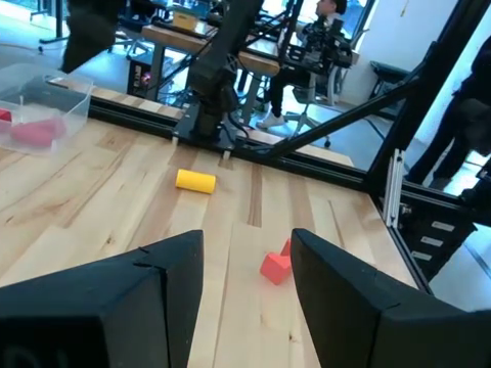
To place the red-orange block at 275,267 at the yellow block at 196,181, the robot would have to move it horizontally to the left in the image.
best vertical move in the frame to get closer to the red-orange block at 275,267: down
